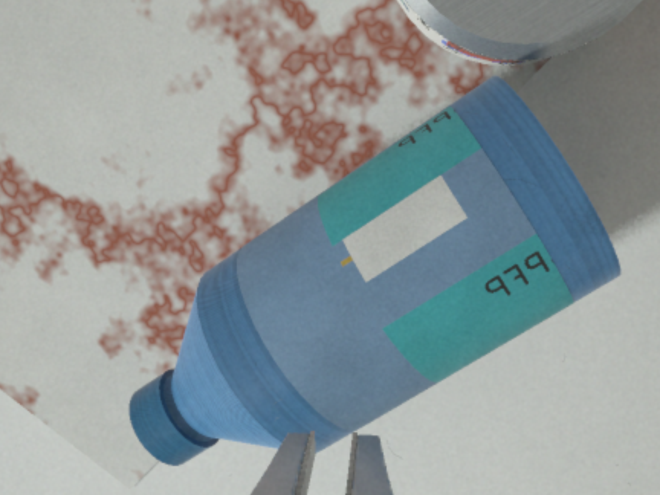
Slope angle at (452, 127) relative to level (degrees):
61
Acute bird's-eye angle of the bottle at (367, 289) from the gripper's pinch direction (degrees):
35
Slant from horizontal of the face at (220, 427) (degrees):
38
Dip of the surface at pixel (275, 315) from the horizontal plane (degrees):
26
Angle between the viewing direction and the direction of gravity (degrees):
15
